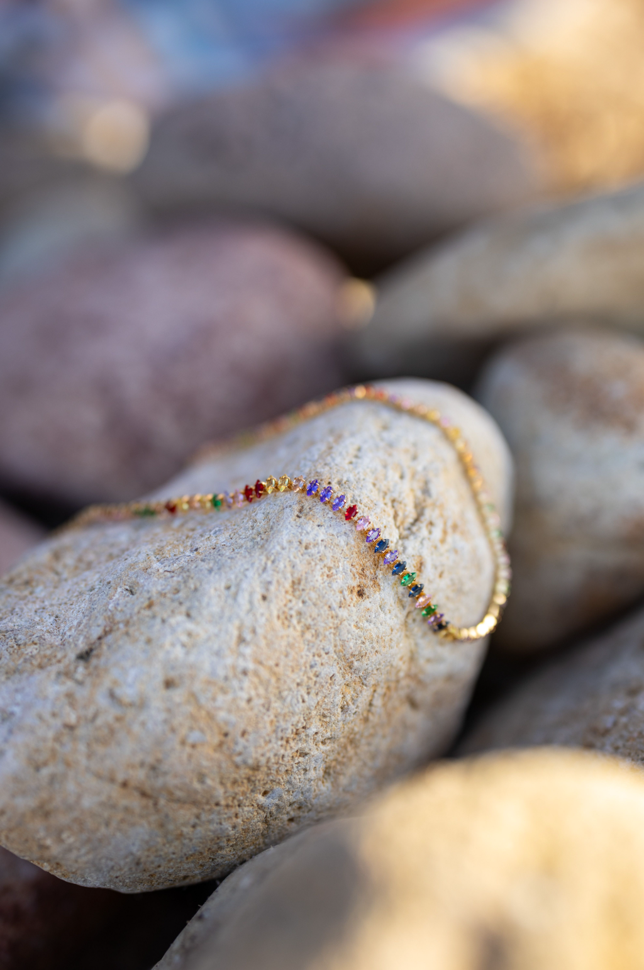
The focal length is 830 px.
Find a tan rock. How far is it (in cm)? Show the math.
Pixel: (339, 157)
Endpoints: (150, 146), (531, 169)
Span in the image = √((531 - 150)² + (169 - 146)²) = 382 px
Real span ≈ 11.1 cm
Distance from the camera = focal length × real span / span in the image = 830 × 11.1 / 382 = 24.1 cm
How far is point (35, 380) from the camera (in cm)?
20.4
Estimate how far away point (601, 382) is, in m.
0.170
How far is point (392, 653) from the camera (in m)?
0.135
